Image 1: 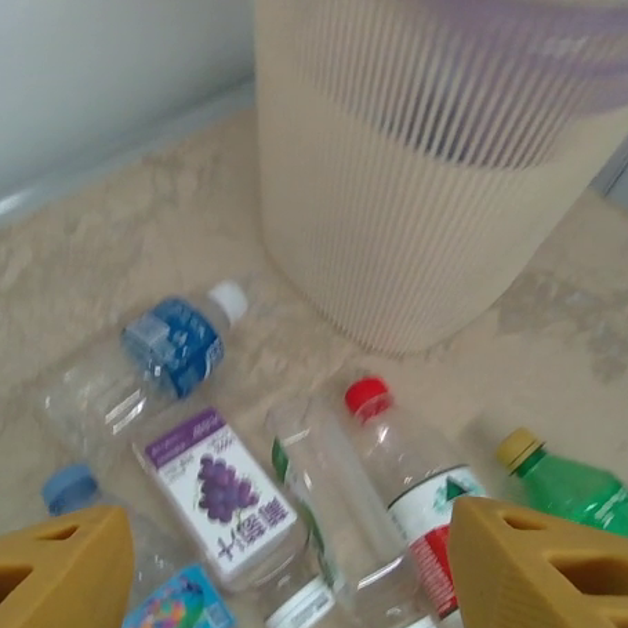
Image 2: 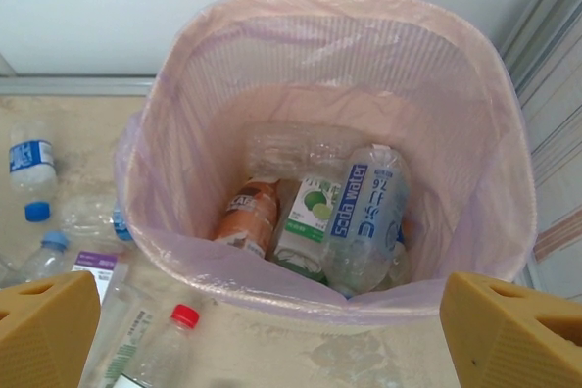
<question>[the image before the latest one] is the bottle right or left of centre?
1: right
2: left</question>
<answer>1: right</answer>
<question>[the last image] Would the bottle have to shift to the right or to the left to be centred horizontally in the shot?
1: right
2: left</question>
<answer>1: right</answer>
